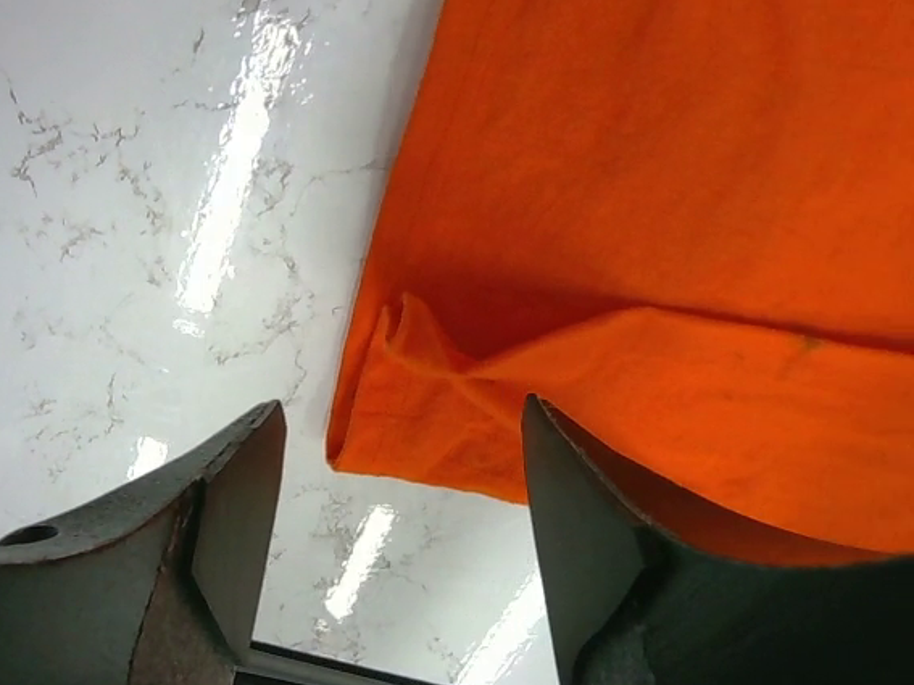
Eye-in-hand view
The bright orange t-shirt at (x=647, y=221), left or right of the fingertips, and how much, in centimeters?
8.9 to the right
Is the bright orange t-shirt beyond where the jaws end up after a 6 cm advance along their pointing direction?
Yes.
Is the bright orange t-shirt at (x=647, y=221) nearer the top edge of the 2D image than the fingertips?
Yes.
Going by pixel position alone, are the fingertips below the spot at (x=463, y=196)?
Yes.
